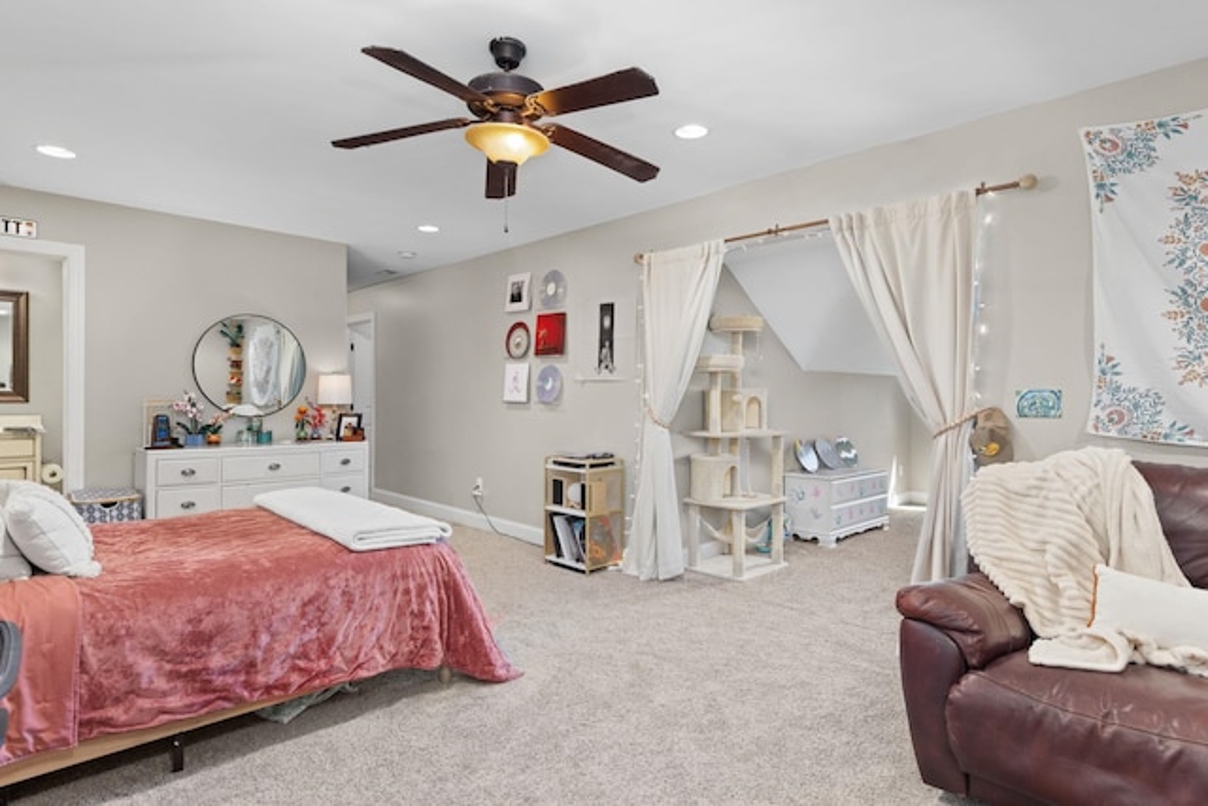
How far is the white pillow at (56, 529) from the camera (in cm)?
209.0
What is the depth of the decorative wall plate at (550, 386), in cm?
518.0
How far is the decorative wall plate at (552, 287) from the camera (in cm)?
517.6
